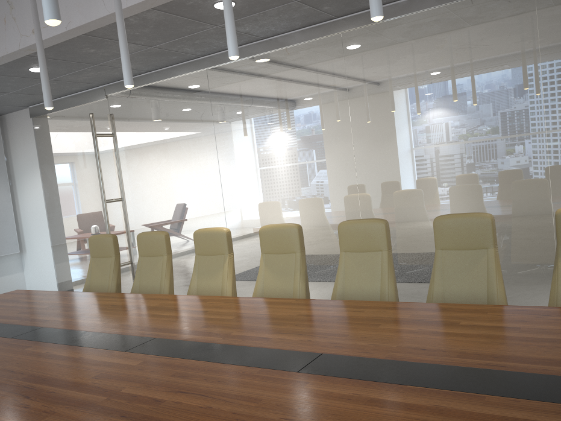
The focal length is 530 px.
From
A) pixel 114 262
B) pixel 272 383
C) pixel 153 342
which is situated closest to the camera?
pixel 272 383

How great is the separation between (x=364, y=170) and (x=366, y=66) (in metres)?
1.16

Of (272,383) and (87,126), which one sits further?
(87,126)

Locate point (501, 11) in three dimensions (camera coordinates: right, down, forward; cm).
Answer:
(213, -192, 516)

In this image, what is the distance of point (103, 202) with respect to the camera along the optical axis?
27.2ft

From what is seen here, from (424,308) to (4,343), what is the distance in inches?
114

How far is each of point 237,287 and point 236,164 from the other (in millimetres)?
1675

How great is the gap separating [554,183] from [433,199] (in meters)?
1.17

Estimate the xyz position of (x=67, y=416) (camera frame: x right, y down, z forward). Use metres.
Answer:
(-0.94, 0.91, 2.37)

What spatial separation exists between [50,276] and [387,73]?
708cm

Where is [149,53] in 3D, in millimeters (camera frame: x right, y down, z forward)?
(-1612, -1936, 6606)

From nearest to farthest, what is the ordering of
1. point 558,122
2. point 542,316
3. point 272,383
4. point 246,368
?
point 272,383 < point 246,368 < point 542,316 < point 558,122

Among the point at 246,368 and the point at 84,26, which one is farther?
the point at 84,26

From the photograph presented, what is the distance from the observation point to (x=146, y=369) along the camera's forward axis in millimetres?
2861

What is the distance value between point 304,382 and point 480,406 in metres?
0.78

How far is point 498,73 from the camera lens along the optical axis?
5.24 meters

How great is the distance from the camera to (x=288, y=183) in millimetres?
6682

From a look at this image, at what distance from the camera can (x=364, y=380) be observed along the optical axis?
2.38 meters

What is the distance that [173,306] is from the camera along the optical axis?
14.0 feet

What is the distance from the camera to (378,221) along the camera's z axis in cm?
421

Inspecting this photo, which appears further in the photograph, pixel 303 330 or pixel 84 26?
pixel 84 26

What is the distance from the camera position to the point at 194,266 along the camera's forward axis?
5.26 metres

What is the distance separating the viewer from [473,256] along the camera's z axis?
151 inches
